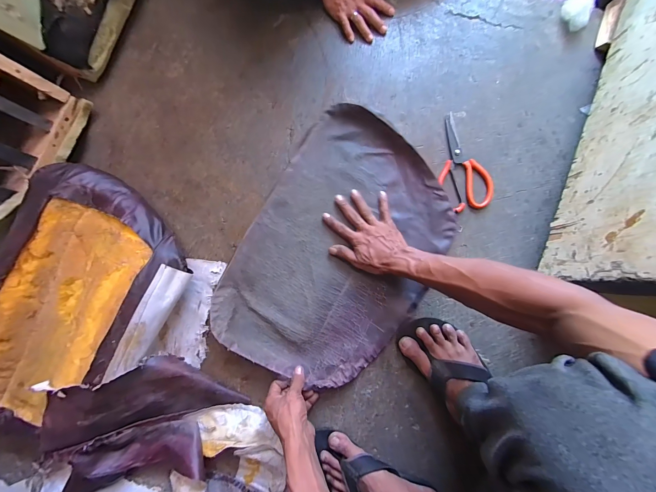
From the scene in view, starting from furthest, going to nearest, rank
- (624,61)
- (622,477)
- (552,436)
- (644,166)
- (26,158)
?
(26,158) > (624,61) > (644,166) > (552,436) > (622,477)

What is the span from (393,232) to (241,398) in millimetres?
435

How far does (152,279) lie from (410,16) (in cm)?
72.8

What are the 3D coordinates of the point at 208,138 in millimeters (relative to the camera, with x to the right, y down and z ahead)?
(-253, -228, 599)

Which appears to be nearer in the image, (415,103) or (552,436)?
(552,436)

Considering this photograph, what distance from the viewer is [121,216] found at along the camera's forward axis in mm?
503

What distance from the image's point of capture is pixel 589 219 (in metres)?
0.425

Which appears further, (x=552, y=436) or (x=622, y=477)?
(x=552, y=436)

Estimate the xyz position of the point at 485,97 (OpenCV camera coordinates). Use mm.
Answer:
(322, -303, 579)

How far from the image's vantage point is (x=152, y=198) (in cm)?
58.9

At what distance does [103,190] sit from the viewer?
51.5 centimetres

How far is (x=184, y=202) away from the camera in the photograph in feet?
1.942

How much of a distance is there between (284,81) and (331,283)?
17.29 inches

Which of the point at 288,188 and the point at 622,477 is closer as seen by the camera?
the point at 622,477

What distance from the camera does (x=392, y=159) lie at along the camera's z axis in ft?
1.875

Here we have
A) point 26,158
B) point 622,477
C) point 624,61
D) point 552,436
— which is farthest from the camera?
point 26,158

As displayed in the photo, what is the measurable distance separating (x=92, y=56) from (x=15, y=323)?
0.528 m

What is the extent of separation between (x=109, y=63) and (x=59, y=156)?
224 millimetres

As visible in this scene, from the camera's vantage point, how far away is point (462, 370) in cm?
51.1

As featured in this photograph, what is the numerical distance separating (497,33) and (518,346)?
2.078ft

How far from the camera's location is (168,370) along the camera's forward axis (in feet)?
1.708

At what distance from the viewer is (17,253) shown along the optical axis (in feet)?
1.592

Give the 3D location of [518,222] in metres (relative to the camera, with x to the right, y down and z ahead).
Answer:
(0.379, -0.047, 0.564)
